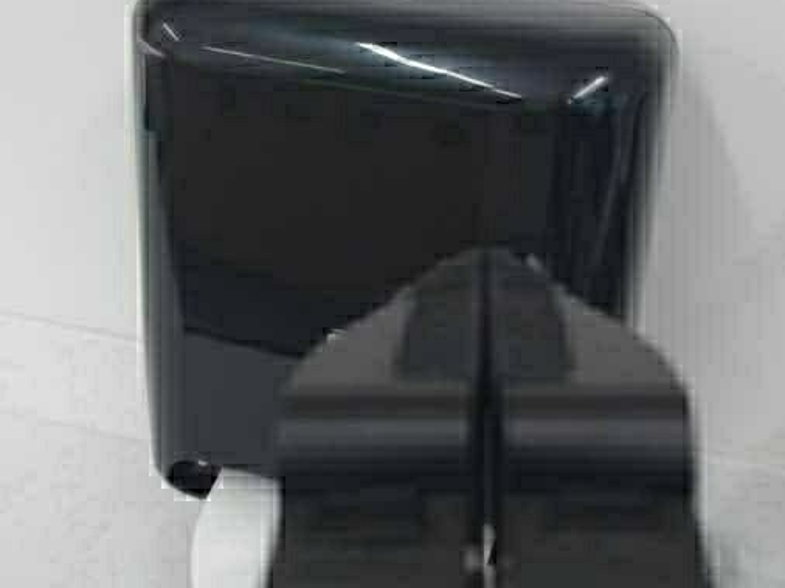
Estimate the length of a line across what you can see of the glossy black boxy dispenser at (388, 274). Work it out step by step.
Actual size ≈ 29.0 cm
Opposite edges: (144, 281), (640, 267)
Size in pixels = √((640 - 144)² + (281 - 267)²) = 496 px
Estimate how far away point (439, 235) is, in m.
0.543
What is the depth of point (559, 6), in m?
0.578
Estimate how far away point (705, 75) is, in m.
0.651
